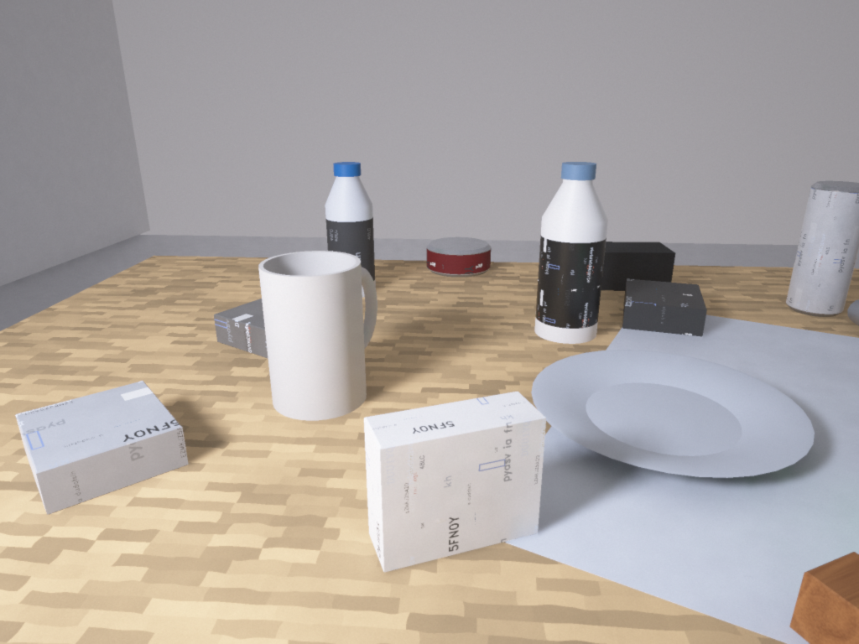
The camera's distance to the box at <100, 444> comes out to 352mm.
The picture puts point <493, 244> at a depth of 4859mm.
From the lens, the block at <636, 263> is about 707mm away.
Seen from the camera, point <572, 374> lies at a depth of 477mm.
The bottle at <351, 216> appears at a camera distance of 662mm.
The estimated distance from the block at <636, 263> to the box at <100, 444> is 576mm.
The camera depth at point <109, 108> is 4770mm.
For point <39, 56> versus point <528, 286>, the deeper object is point <39, 56>.
